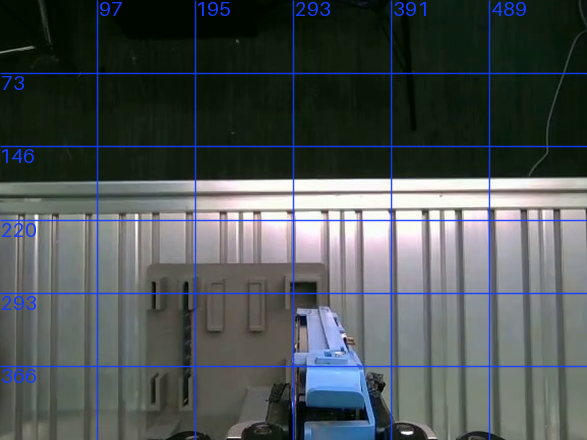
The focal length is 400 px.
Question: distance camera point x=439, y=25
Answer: 1.33 metres.

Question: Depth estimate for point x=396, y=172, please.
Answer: 1.29 metres.

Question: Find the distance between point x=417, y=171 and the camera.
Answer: 1.29 metres.

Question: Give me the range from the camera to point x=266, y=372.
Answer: 0.45 metres.

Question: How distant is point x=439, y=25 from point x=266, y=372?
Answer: 1.30 metres.

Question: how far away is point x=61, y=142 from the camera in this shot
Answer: 1.31 metres.

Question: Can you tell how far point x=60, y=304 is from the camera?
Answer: 0.47 metres.

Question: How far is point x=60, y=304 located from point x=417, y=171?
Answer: 1.09 metres.

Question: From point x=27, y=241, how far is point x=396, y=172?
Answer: 1.05 metres.

